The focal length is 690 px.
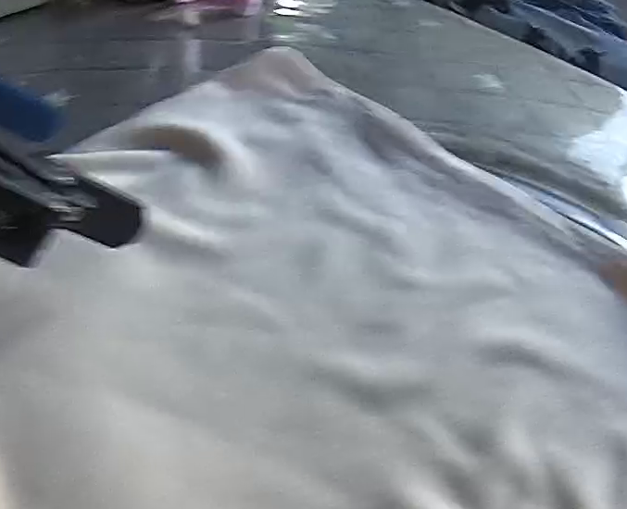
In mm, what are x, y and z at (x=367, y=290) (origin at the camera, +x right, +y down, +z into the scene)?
(20, 13, 261)

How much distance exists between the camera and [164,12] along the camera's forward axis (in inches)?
19.39

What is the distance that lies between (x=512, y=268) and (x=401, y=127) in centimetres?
10.8

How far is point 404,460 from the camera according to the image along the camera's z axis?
0.655ft

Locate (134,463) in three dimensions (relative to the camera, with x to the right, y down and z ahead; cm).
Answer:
(-5.0, 5.8, 18.3)

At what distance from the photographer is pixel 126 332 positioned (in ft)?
0.731

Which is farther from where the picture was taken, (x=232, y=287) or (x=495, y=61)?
(x=495, y=61)

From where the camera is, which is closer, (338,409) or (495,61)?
(338,409)

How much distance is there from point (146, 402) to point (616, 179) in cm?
29.9

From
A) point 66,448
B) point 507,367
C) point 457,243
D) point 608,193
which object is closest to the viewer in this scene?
point 66,448

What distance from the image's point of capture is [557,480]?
20.0 cm

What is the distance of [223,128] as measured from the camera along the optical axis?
0.333 m

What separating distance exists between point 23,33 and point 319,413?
14.92 inches

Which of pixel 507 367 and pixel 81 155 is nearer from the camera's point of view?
pixel 507 367

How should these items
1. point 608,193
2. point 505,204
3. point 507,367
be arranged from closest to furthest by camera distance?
point 507,367, point 505,204, point 608,193

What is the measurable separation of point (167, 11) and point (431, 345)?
0.364 meters

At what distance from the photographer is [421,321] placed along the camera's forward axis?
251mm

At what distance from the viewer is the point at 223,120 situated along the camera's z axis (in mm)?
338

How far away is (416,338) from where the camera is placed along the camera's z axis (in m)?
0.243

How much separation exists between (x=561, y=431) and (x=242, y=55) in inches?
12.35

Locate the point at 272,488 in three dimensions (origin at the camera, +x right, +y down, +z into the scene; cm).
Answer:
(-1.1, 6.5, 18.5)

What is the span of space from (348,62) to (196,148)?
0.552ft

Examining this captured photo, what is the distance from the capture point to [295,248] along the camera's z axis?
274 mm
